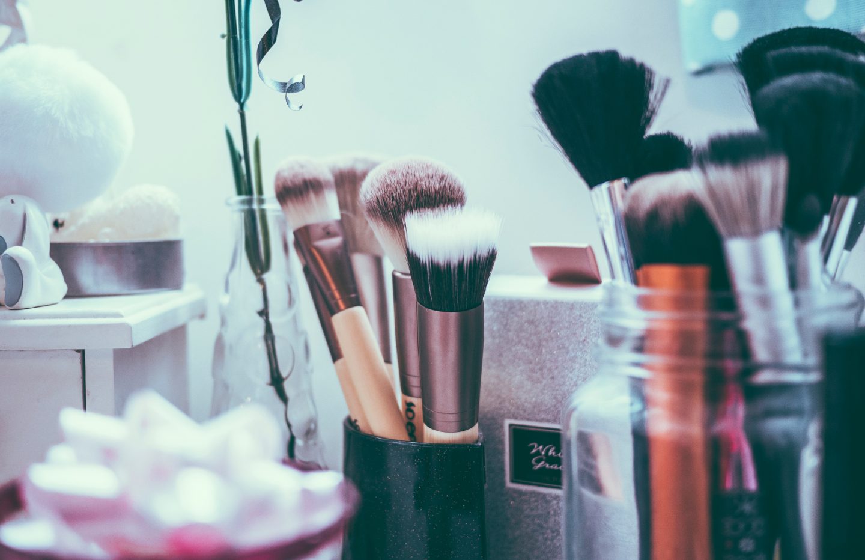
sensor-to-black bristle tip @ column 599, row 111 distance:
357 millimeters
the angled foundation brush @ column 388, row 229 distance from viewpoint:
383 millimeters
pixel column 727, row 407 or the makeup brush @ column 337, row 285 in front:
Pixel column 727, row 407
